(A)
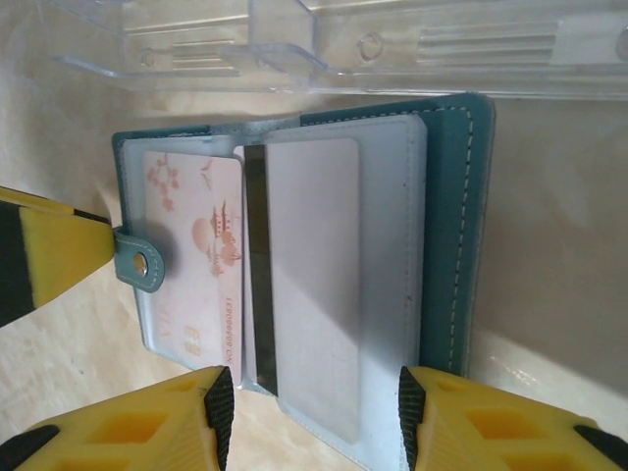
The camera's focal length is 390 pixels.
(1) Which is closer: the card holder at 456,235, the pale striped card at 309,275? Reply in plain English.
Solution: The card holder is in front.
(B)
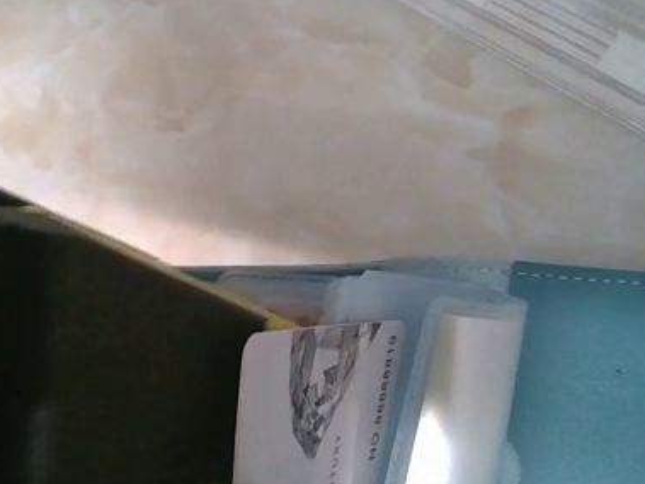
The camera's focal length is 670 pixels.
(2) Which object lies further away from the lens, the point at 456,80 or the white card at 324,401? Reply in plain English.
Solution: Farther: the point at 456,80
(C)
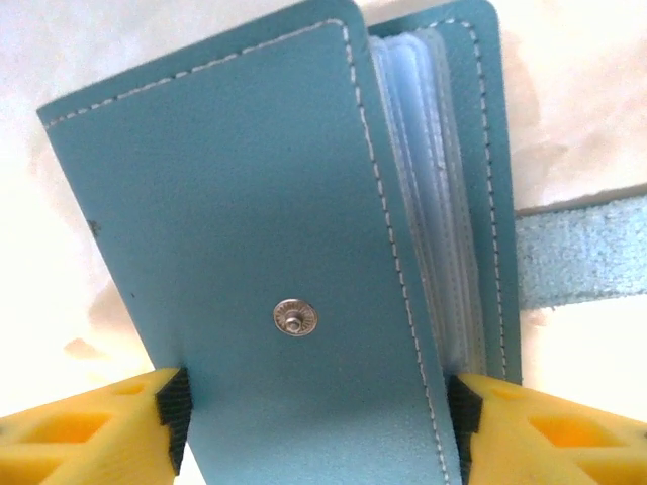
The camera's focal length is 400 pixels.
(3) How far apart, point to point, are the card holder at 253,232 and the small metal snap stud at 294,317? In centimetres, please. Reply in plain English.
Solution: Best guess: 1.9 centimetres.
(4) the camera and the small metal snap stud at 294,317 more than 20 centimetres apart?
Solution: Nope
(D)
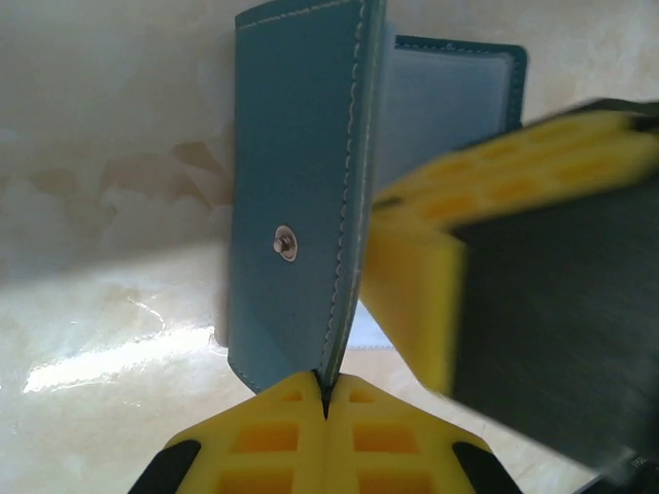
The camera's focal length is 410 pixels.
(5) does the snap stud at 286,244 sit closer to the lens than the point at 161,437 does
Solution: Yep
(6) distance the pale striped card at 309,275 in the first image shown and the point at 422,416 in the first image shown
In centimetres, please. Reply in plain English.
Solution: It's about 5.0 centimetres.
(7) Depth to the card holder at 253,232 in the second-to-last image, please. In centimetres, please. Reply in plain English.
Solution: Roughly 7.3 centimetres.
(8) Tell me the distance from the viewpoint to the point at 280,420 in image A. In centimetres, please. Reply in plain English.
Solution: That's 15.6 centimetres.
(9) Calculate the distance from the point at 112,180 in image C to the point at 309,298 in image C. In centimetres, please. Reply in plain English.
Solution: Roughly 4.3 centimetres.
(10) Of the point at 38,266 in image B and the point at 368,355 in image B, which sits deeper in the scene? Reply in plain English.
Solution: the point at 368,355 in image B
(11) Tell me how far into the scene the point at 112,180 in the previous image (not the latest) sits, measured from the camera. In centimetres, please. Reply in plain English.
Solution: I'd estimate 7.4 centimetres.
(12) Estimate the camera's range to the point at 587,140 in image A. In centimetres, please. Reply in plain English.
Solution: 8.8 centimetres or so.
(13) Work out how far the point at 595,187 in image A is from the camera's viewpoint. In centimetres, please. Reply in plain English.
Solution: I'd estimate 8.9 centimetres.
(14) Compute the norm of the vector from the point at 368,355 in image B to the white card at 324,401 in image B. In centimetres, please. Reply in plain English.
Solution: 2.0 centimetres
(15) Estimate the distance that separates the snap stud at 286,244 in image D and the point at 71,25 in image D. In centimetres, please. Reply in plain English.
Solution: Around 7.4 centimetres, point to point.
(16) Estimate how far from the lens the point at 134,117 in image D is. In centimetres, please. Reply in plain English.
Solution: 10.9 centimetres.
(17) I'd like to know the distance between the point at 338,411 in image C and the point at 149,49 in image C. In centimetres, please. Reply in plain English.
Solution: It's about 8.6 centimetres.
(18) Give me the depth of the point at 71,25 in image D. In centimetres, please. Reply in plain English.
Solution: Depth: 9.7 centimetres.
